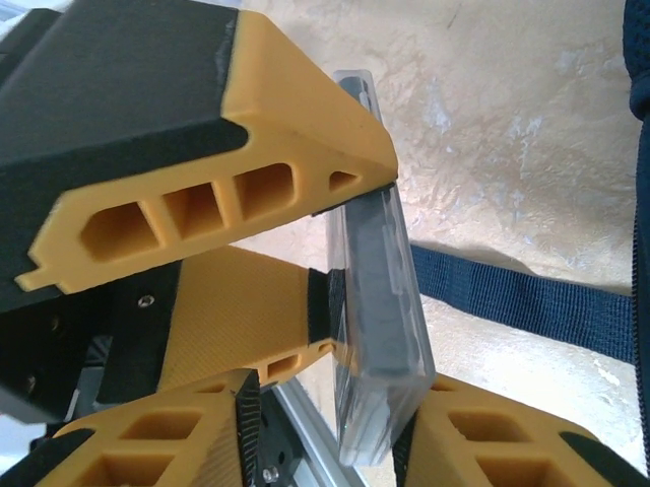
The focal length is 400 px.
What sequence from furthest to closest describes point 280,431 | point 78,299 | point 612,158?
point 280,431, point 612,158, point 78,299

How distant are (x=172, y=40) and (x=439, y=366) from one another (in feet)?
0.640

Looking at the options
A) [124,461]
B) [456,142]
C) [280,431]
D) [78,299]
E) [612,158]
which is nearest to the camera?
[124,461]

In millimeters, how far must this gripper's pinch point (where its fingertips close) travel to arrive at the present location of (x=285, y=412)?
246

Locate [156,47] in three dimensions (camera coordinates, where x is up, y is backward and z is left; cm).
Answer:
(2.9, -5.9, 2.4)

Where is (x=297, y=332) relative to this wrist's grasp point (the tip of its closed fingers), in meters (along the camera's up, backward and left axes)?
(0.006, -0.026, 0.008)

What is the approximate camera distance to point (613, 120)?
0.154 meters

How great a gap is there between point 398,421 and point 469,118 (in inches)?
6.93

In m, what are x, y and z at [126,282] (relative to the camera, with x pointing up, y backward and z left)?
(-0.013, -0.129, 0.064)

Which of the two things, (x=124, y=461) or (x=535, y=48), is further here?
(x=535, y=48)

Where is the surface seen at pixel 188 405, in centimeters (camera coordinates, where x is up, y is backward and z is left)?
(-3.0, -7.2, 2.4)

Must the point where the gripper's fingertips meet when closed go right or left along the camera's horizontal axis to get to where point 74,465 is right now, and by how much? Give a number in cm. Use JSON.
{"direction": "left", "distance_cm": 3.5}

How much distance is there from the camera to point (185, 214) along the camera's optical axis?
2.57 inches

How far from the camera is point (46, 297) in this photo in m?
0.061

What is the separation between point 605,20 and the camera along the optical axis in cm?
15.8

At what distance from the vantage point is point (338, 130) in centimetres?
6.7

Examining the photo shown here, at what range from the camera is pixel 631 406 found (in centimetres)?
14.2

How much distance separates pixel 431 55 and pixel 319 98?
7.50 inches

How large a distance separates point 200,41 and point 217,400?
6.1 centimetres

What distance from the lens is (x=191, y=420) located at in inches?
2.81

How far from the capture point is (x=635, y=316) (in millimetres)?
140

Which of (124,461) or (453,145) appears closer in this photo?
(124,461)

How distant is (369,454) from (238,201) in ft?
0.188

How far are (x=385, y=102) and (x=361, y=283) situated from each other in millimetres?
212

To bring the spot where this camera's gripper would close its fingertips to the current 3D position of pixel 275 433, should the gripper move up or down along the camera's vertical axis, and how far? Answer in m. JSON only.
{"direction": "down", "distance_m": 0.116}

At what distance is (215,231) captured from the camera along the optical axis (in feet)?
0.217

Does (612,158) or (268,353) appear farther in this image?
(612,158)
